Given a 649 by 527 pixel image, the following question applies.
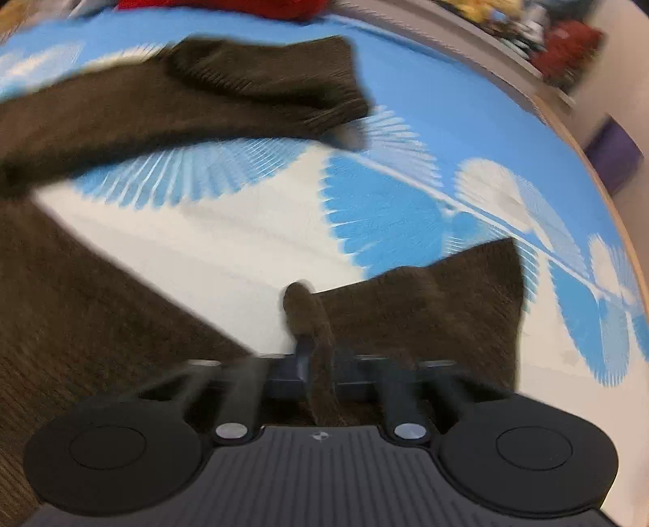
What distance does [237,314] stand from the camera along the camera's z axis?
164mm

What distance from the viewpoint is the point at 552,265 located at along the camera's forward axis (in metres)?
0.28

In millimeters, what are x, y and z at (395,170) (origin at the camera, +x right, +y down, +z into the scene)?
(66, -93, 265)

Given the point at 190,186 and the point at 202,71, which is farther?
the point at 202,71

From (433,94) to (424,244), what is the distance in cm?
32.2

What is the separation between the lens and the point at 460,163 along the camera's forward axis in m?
0.31

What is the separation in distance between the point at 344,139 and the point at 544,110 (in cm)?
94.4

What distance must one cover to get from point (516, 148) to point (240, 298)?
0.48 m

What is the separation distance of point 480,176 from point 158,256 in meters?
0.33

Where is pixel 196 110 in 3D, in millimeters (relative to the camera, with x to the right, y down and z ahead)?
(-115, -144, 229)

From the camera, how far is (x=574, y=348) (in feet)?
0.75

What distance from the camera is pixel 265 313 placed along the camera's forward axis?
0.17 meters

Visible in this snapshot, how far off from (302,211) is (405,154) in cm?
14.2

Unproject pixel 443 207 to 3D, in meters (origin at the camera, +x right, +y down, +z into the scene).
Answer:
(0.109, -0.058, 0.259)

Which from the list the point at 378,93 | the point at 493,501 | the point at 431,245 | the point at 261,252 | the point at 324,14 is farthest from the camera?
the point at 324,14

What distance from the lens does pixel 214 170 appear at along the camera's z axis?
0.685ft

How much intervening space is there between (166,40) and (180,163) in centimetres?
30.8

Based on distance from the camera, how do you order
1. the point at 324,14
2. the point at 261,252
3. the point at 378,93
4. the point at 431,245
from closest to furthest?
1. the point at 261,252
2. the point at 431,245
3. the point at 378,93
4. the point at 324,14

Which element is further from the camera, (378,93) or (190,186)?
(378,93)

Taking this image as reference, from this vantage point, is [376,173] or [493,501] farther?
[376,173]

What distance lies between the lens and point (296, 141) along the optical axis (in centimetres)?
24.8

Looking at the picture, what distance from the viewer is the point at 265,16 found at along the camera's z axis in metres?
0.43

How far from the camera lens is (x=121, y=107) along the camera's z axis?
21.0cm
